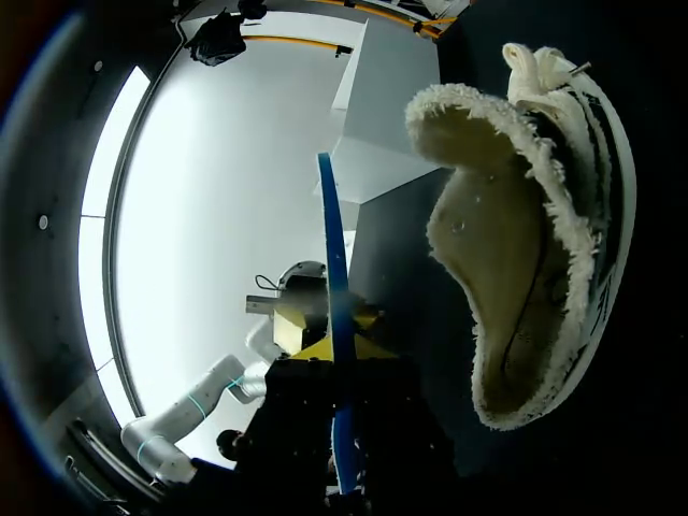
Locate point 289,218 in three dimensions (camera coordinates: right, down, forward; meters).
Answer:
(-0.367, -0.239, 1.431)

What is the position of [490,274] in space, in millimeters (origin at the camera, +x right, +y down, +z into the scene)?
(84, 11, 113)

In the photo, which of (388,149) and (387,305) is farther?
(387,305)

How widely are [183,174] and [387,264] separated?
160.6 cm

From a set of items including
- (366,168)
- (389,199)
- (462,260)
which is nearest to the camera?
(462,260)

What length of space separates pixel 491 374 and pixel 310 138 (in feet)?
5.118

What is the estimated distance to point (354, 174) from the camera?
1.242 ft

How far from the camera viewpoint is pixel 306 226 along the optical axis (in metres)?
1.461

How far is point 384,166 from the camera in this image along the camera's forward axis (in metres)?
0.318

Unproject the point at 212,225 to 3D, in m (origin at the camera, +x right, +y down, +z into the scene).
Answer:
(-0.898, -0.204, 1.324)

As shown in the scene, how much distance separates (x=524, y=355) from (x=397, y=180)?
0.328 metres

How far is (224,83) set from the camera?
1.165m

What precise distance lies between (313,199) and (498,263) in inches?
55.81

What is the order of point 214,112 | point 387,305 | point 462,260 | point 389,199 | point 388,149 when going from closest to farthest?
point 462,260 → point 388,149 → point 387,305 → point 389,199 → point 214,112

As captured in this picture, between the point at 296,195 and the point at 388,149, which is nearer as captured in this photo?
the point at 388,149

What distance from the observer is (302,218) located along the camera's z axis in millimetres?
1448

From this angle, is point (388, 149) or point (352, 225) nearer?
point (388, 149)

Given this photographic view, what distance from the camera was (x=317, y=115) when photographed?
1339 millimetres

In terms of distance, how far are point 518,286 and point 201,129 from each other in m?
1.858

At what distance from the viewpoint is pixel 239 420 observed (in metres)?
1.267

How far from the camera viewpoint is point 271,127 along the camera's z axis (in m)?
1.306

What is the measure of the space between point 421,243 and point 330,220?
0.216 meters

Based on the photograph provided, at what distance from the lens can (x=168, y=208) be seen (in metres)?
1.239
